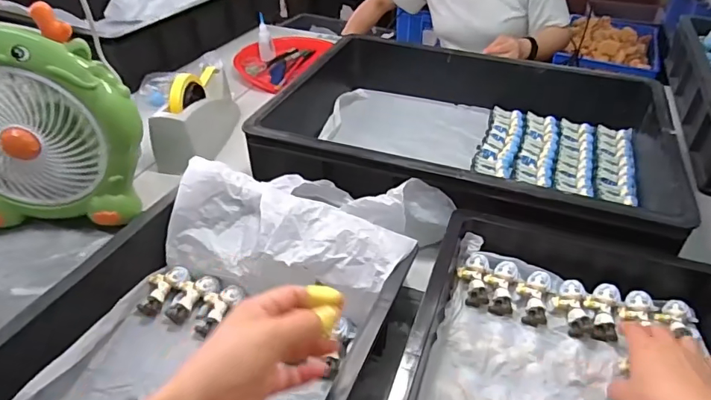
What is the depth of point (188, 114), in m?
0.766
